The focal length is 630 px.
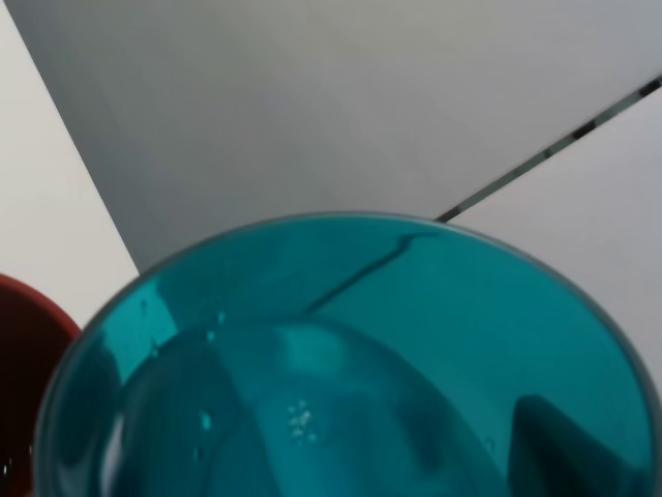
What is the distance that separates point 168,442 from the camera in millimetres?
105

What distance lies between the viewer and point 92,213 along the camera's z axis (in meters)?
0.28

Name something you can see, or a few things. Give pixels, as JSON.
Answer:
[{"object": "teal cup", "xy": [341, 362]}]
